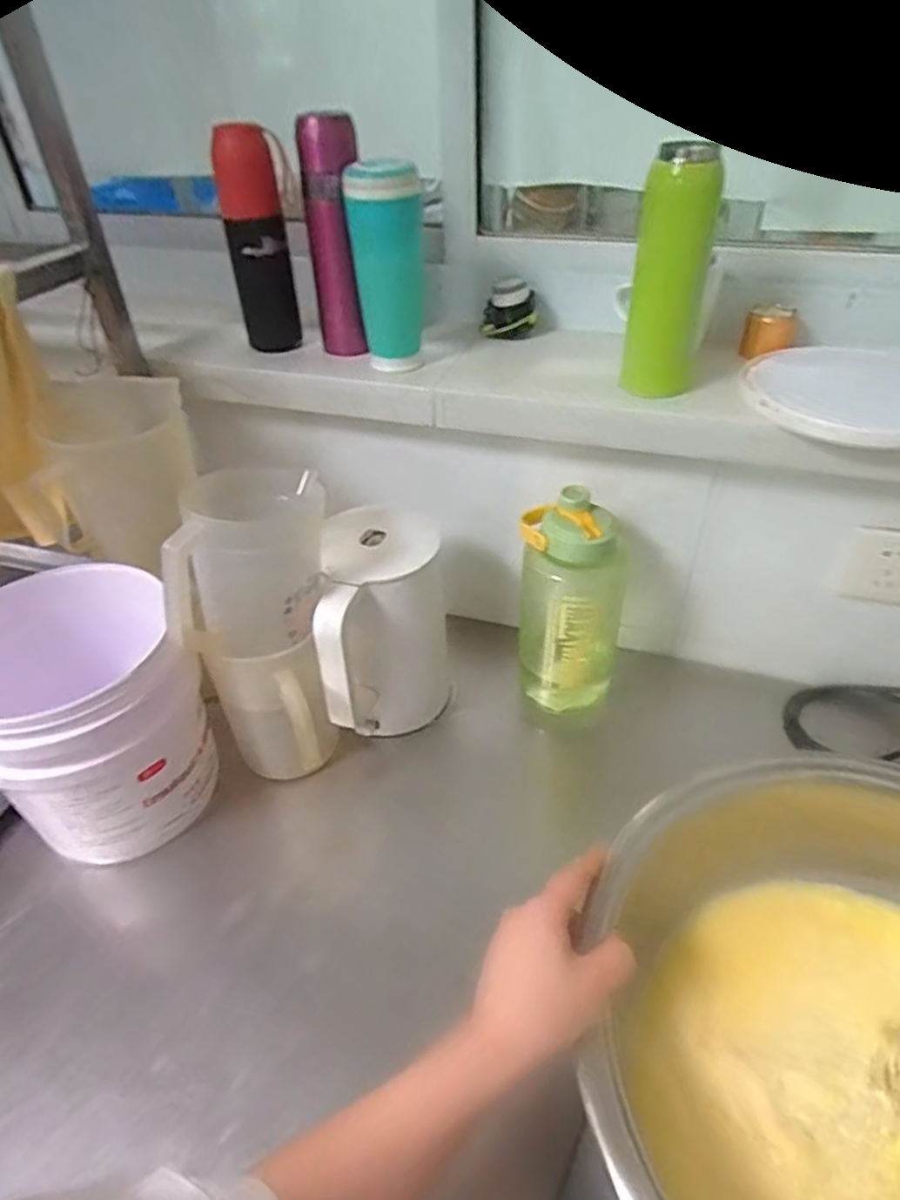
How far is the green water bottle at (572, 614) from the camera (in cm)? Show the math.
Opposite edges: (574, 484), (571, 714)
Actual size parallel to the image plane ≈ 26.0 cm
Size in the image = √((574 - 571)² + (714 - 484)²) = 230 px
Focal length ≈ 690 px
Distance from the camera = focal length · actual size / size in the image = 690 · 26.0 / 230 = 78.0 cm
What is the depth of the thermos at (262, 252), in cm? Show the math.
Opposite edges: (233, 122), (281, 353)
Actual size parallel to the image plane ≈ 27.3 cm
Size in the image = √((281 - 233)² + (353 - 122)²) = 236 px
Distance from the camera = focal length · actual size / size in the image = 690 · 27.3 / 236 = 79.8 cm
